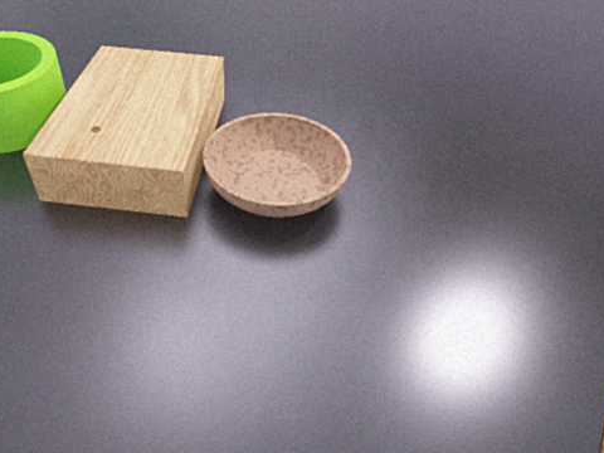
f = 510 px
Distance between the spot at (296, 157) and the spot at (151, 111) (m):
0.11 m
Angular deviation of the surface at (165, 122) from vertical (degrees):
90°
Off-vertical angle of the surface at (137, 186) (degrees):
0°
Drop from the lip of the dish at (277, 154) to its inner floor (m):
0.02 m
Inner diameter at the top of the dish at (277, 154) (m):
0.09 m
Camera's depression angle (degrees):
45°
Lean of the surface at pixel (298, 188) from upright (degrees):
90°
